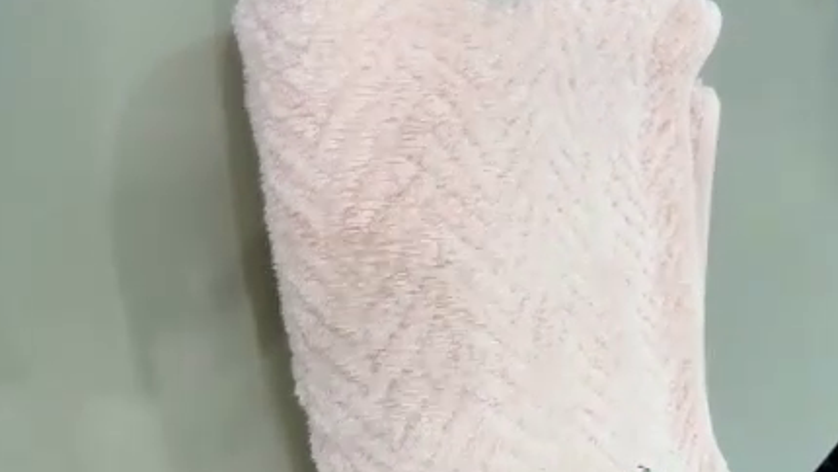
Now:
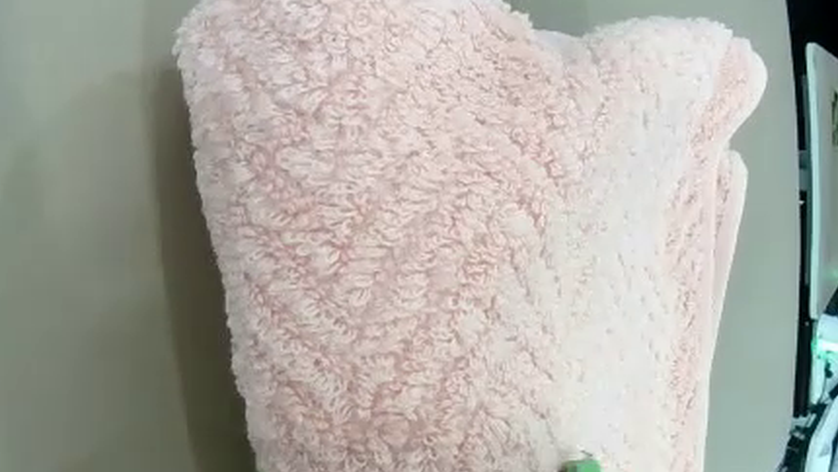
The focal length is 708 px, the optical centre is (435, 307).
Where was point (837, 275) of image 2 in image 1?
out of view
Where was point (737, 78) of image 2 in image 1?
[690, 20]
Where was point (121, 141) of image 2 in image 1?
[200, 83]
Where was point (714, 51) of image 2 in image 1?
[657, 1]
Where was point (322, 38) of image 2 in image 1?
[309, 3]
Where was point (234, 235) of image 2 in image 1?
[262, 125]
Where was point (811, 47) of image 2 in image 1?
out of view
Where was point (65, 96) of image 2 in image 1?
[162, 54]
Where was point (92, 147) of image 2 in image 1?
[181, 86]
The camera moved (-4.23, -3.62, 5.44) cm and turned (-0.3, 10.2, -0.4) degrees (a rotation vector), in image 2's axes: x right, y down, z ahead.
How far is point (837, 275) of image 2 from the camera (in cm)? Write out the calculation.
Match in image 1: out of view, so can't triangulate
Depth ≈ 159.1 cm
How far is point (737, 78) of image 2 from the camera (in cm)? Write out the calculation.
Match in image 1: (690, 20)
Lens distortion: too large to triangulate
Depth ≈ 19.6 cm
